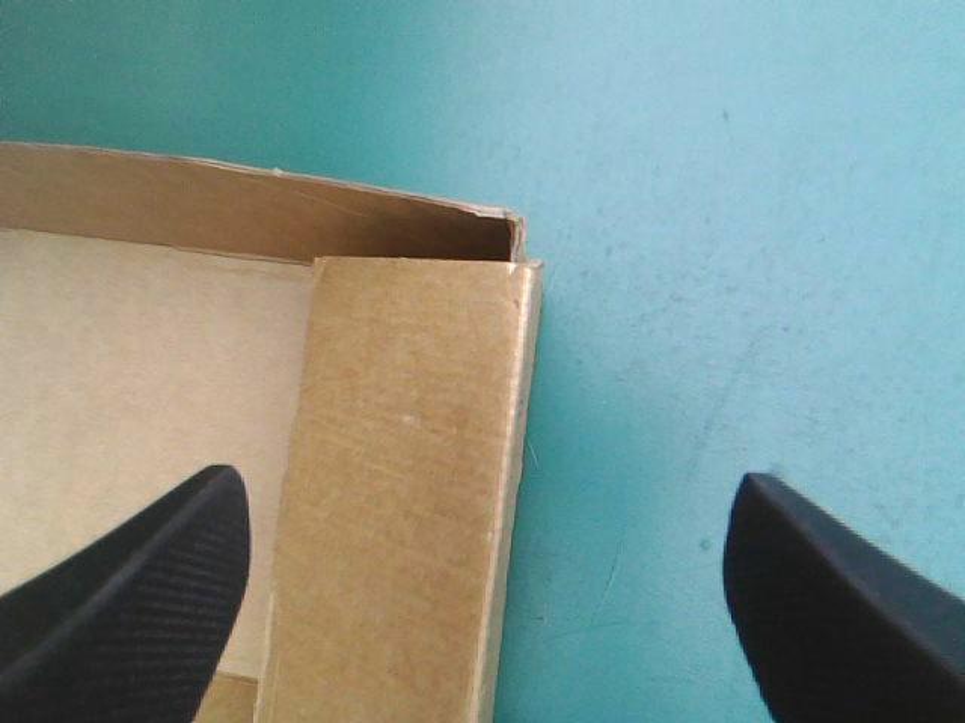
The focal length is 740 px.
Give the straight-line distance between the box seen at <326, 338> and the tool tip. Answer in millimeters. 133 mm
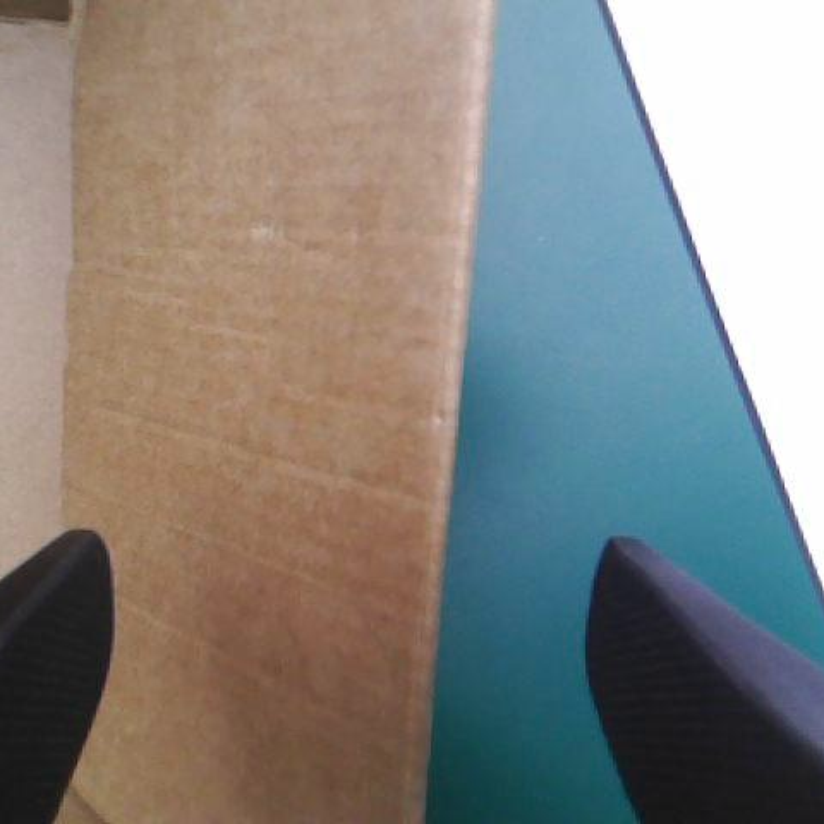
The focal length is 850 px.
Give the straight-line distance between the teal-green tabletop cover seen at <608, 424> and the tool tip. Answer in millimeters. 126 mm
